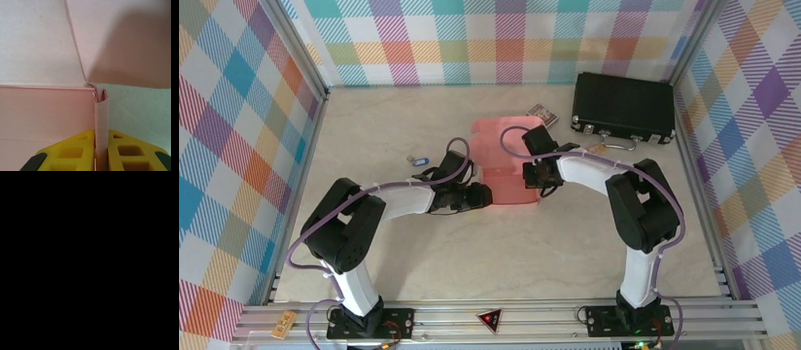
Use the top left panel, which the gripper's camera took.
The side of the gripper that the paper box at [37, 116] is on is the left.
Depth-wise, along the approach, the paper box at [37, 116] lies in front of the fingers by 2.1 centimeters.
